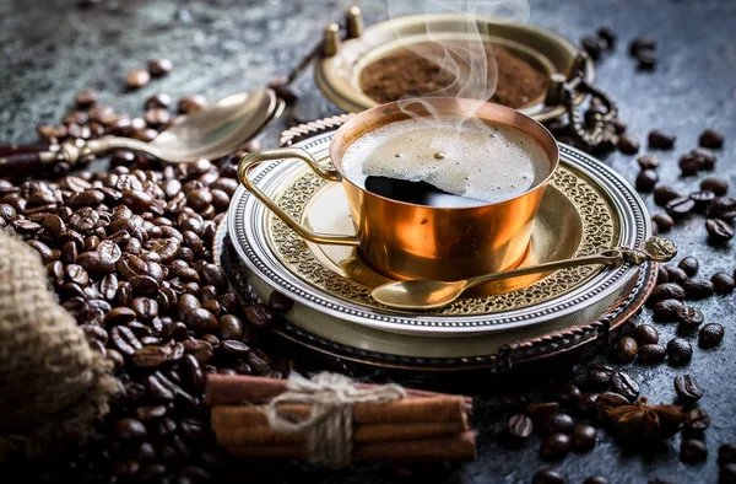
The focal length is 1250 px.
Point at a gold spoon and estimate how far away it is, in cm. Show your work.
Position in the image: (454, 289)
Opposite edges: (375, 299), (675, 247)
Size in the image = sqrt((675 - 375)^2 + (299 - 247)^2) = 304 px
Actual size ≈ 11.0 cm
Depth = focal length * actual size / size in the image = 1250 * 11.0 / 304 = 45.2 cm
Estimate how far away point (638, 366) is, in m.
0.47
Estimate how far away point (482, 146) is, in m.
0.49
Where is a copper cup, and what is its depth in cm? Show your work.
Position in the image: (422, 225)
Opposite edges: (241, 181), (535, 215)
Size in the image = sqrt((535 - 241)^2 + (215 - 181)^2) = 296 px
Actual size ≈ 10.9 cm
Depth = focal length * actual size / size in the image = 1250 * 10.9 / 296 = 46.0 cm
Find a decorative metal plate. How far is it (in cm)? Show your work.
Position in the image: (444, 324)
Opposite edges: (238, 254), (636, 269)
Size in the image = sqrt((636 - 238)^2 + (269 - 254)^2) = 398 px
Actual size ≈ 14.5 cm
Depth = focal length * actual size / size in the image = 1250 * 14.5 / 398 = 45.5 cm
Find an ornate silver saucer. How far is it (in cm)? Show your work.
Position in the image: (488, 310)
Opposite edges: (238, 254), (639, 273)
Size in the image = sqrt((639 - 238)^2 + (273 - 254)^2) = 401 px
Actual size ≈ 15.1 cm
Depth = focal length * actual size / size in the image = 1250 * 15.1 / 401 = 47.1 cm
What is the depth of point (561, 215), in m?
0.51
